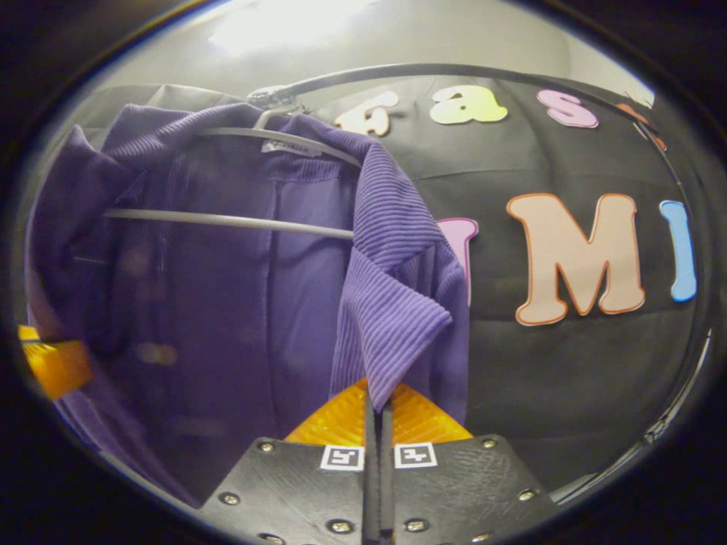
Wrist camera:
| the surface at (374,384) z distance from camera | 10.5cm |
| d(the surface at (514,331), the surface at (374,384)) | 43.0cm |
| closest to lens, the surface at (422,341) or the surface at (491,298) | The surface at (422,341) |
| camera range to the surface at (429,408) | 9.5cm |
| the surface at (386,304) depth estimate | 11.6cm |
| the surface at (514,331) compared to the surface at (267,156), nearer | The surface at (267,156) |
